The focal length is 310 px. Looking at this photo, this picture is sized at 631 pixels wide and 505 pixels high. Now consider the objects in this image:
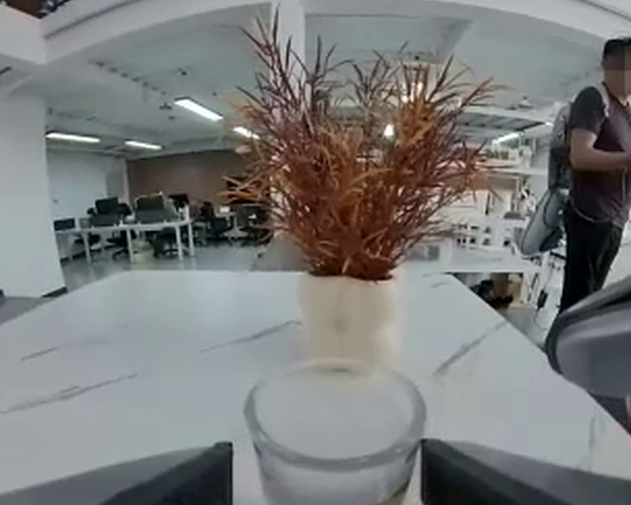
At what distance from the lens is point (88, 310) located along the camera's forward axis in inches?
15.89

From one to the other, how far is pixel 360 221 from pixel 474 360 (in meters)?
0.18

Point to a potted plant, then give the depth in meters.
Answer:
(358, 163), 0.204 meters

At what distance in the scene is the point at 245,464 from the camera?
0.16 m

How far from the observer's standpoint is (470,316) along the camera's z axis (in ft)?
1.21

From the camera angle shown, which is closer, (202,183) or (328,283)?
(328,283)

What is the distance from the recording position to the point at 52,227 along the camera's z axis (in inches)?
144.82

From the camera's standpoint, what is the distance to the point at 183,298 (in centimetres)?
45.7

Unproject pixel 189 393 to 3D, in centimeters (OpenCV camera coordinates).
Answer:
(-10.1, 11.1, 22.5)

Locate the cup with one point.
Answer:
(333, 433)

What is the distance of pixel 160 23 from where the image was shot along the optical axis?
2.12 metres

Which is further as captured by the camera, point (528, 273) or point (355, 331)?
point (528, 273)

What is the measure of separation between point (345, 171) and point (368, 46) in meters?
3.71

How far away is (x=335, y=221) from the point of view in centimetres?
21.8

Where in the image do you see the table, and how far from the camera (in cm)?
[79,358], 27.2 cm

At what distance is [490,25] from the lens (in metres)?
2.34

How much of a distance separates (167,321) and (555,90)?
5.16 m

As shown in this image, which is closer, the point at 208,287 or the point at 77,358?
the point at 77,358

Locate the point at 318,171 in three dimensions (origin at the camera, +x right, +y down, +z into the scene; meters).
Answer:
(0.002, -0.055, 0.210)

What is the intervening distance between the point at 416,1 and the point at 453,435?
2666 mm
